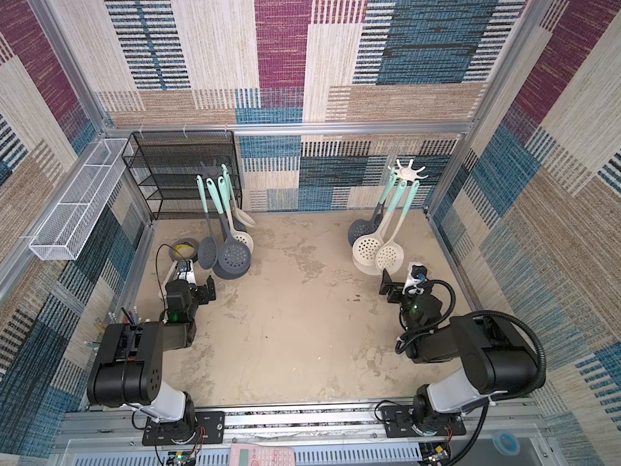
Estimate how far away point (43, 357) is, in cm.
71.2
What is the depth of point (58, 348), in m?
0.76
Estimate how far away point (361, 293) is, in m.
0.99
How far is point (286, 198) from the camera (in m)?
1.22
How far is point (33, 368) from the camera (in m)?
0.68
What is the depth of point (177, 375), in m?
0.83
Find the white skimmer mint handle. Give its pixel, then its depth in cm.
(245, 218), 106.5 cm
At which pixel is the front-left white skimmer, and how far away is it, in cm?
(242, 240), 95.5 cm
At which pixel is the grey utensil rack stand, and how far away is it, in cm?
(212, 172), 76.2 cm
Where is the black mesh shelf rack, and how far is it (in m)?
(166, 164), 1.082 m
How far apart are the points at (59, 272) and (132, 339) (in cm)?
40.3
